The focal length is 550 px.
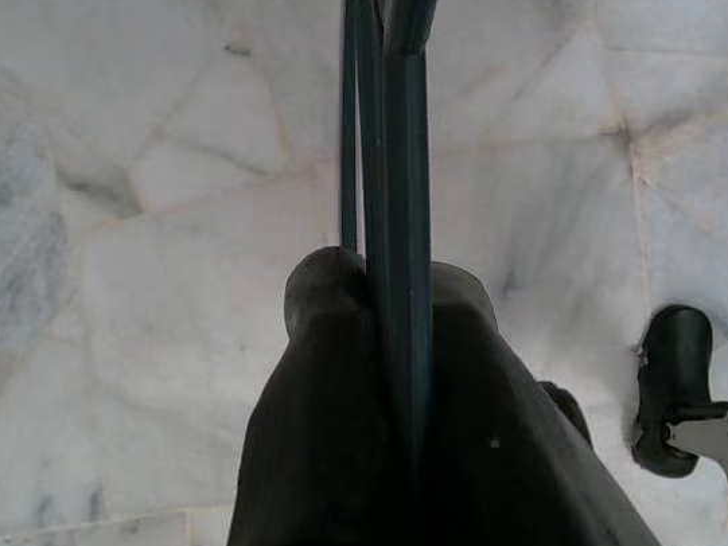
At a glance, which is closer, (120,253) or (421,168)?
(421,168)

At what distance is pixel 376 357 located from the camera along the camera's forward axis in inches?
2.62

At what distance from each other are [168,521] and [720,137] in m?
0.819

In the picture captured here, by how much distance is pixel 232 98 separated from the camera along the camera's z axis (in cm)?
65.7

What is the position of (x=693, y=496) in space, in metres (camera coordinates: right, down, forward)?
(0.387, 0.263, 0.662)

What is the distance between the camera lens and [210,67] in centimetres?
65.4

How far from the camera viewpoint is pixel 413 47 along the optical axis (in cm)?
6.3

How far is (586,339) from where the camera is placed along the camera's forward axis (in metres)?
0.656

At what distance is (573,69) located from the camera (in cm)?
63.0

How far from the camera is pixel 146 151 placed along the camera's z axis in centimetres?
66.7

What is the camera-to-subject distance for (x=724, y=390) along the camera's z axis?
658mm

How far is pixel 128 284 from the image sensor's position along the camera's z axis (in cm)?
68.3

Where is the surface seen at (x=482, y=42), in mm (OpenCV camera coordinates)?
(138, -270, 632)

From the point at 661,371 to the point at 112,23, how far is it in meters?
0.773

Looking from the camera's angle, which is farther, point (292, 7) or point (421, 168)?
point (292, 7)

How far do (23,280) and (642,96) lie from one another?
0.796 meters

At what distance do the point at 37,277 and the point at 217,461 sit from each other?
0.334 metres

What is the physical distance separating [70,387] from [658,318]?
0.731 meters

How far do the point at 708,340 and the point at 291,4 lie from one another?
24.47 inches

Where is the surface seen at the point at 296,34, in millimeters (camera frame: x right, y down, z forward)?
(-82, -289, 645)
